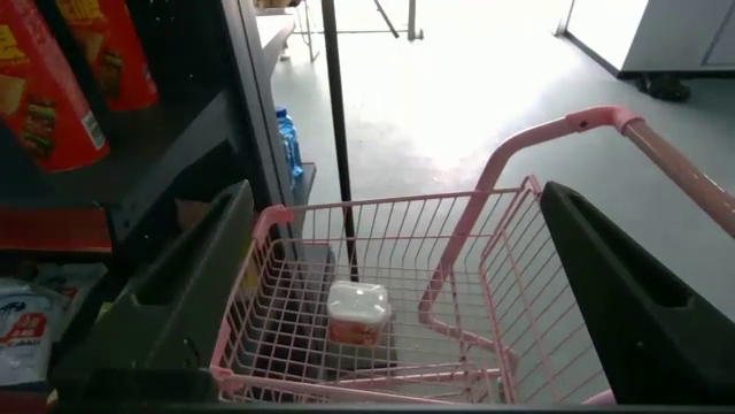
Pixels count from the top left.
Question: Who is nearer to the camera, the surface at 651,48 or the surface at 577,152?
Answer: In this photo, of the surface at 651,48 and the surface at 577,152, the one closer to the camera is the surface at 577,152.

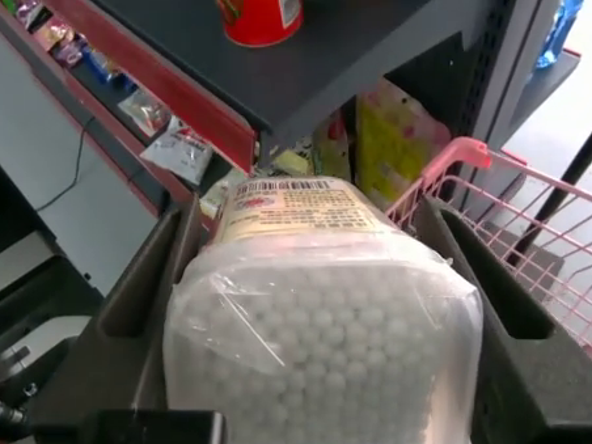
Question: Who is nearer to the camera, the surface at 263,18 or the surface at 33,388?
Answer: In this photo, of the surface at 263,18 and the surface at 33,388, the one closer to the camera is the surface at 263,18.

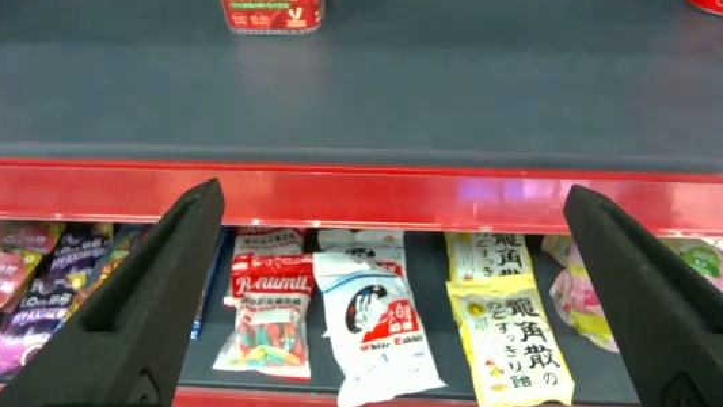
Question: Who is nearer to the camera, the surface at 631,25 or the surface at 354,300?
Answer: In this photo, of the surface at 631,25 and the surface at 354,300, the one closer to the camera is the surface at 631,25.

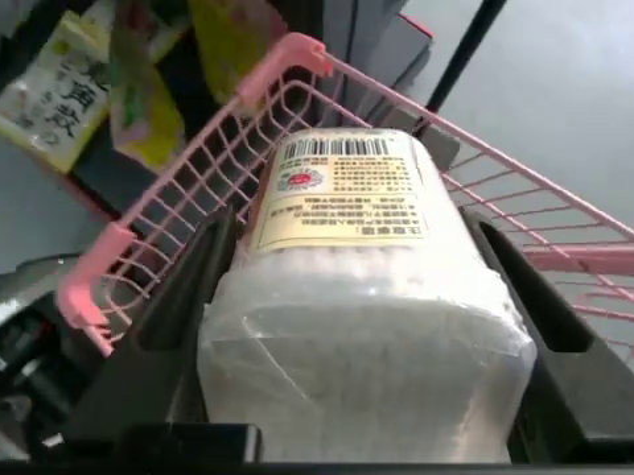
Question: Who is nearer to the camera, the surface at 103,182 or the surface at 563,60?
Answer: In this photo, of the surface at 103,182 and the surface at 563,60, the one closer to the camera is the surface at 103,182.

